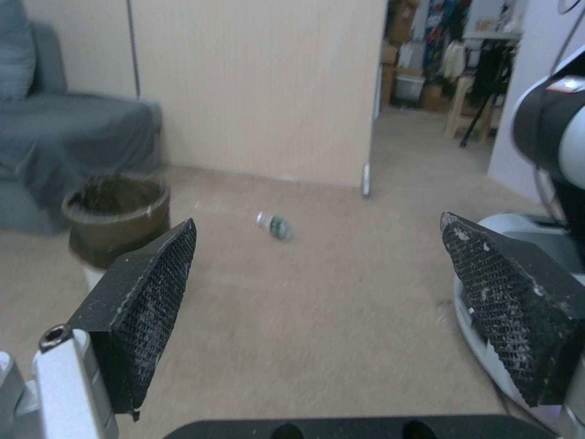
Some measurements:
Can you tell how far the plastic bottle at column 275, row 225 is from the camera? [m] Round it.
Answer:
1.15 m
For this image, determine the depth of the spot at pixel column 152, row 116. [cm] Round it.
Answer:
153 cm
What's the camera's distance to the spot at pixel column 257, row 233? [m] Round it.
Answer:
1.18 m
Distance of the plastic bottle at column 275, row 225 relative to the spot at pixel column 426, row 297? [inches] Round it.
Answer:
22 in
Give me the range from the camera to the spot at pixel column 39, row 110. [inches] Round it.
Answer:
48 in
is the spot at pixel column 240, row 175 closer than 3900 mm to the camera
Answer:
Yes
